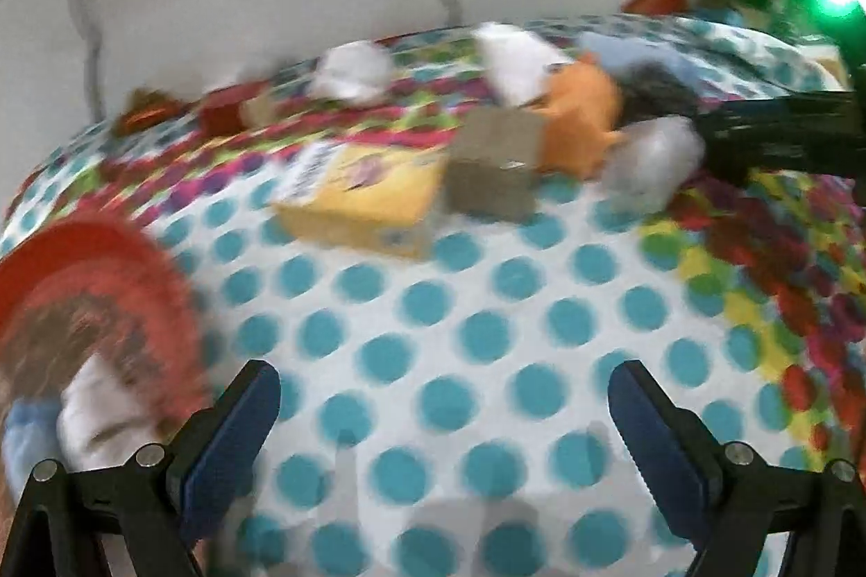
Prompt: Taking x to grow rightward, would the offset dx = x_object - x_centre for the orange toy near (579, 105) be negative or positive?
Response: positive

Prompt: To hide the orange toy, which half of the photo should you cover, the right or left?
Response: right

